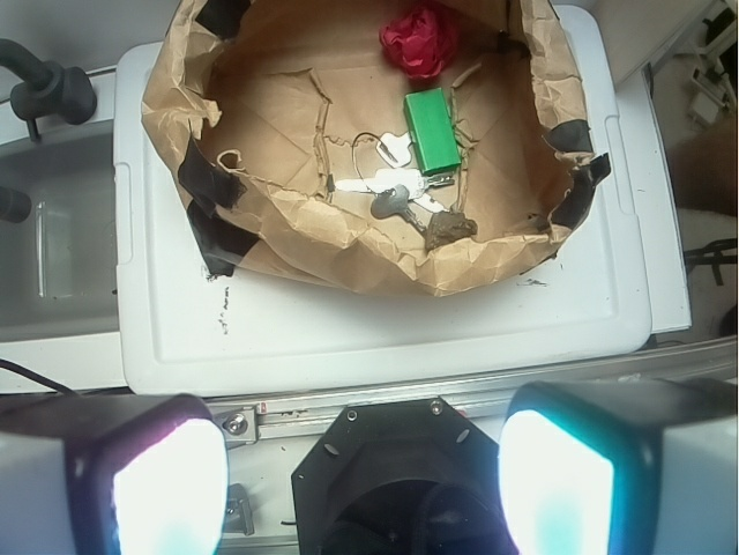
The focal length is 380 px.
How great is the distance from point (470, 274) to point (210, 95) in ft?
0.84

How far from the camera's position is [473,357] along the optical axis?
282 millimetres

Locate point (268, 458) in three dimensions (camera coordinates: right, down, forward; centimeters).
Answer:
(-6.2, 13.1, 28.2)

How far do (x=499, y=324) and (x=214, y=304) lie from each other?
0.714ft

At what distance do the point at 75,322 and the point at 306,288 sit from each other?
0.19 m

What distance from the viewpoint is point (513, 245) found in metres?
0.19

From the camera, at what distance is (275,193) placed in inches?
7.40

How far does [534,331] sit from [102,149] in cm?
37.9

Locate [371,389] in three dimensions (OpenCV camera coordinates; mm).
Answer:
(15, 79, 285)

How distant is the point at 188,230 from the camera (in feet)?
0.98

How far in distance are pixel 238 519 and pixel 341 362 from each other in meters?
0.14

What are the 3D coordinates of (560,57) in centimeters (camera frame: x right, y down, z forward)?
(11.5, -12.4, 19.8)

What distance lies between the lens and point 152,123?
208mm

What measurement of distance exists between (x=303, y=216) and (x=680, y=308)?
0.992 ft

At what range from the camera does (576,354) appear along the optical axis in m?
0.28

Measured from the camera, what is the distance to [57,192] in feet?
1.01

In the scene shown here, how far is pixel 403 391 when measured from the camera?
0.925ft

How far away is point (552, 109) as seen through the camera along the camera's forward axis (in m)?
0.20
